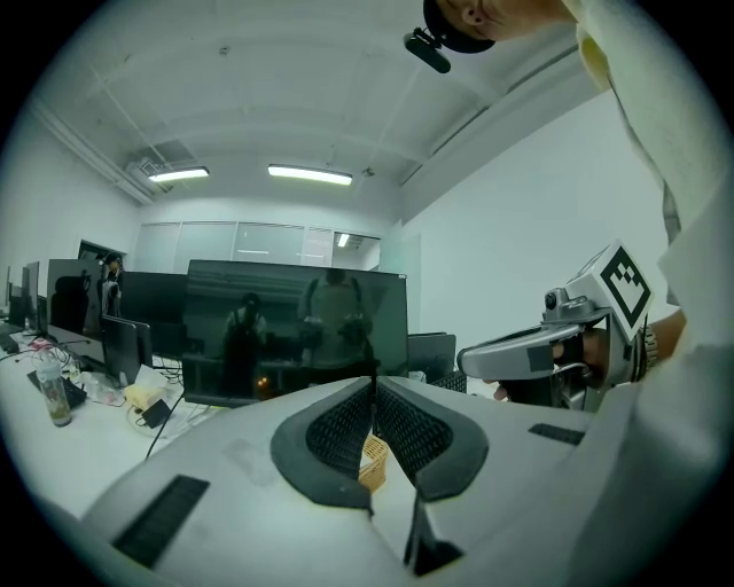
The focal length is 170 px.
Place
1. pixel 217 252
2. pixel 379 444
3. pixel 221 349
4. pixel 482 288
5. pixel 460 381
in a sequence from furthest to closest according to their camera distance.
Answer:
pixel 217 252
pixel 482 288
pixel 460 381
pixel 221 349
pixel 379 444

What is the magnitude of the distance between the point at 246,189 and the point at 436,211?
3.123m

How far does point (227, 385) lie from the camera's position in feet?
1.043

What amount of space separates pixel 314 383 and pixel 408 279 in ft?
7.834

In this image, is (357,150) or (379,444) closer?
(379,444)

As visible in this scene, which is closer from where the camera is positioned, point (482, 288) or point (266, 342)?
point (266, 342)

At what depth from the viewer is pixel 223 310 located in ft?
1.126

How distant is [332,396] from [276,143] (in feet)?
11.374

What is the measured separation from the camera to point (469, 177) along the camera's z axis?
1583mm

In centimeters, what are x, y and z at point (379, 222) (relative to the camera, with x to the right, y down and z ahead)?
(19.4, -132.6, 314.2)

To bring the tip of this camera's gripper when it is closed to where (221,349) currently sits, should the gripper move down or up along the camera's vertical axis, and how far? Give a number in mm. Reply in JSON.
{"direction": "down", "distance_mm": 82}

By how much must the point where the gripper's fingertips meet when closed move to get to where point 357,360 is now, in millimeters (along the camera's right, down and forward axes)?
(-38, 126, 327)

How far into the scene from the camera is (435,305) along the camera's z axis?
2.028m

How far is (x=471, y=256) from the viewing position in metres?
1.571

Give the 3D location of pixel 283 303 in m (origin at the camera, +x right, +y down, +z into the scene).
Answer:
(-0.208, 0.026, 0.398)

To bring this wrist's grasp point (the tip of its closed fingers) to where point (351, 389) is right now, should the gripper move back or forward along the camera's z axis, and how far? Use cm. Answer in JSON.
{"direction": "back", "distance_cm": 1.9}

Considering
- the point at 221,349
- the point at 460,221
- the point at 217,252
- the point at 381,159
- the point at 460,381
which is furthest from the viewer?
the point at 381,159

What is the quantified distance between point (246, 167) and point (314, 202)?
147.9cm

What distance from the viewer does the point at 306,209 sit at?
273.6 cm

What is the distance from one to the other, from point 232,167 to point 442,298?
13.310 feet

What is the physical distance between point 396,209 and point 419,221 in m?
0.974

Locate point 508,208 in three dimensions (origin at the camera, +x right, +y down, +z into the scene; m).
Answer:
(1.219, -0.740, 1.176)

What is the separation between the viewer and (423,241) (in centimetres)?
234.8

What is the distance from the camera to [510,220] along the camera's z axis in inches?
45.90

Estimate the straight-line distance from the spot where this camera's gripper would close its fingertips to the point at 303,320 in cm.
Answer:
34.3

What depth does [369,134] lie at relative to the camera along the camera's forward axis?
2.023 metres

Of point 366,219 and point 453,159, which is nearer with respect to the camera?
point 453,159
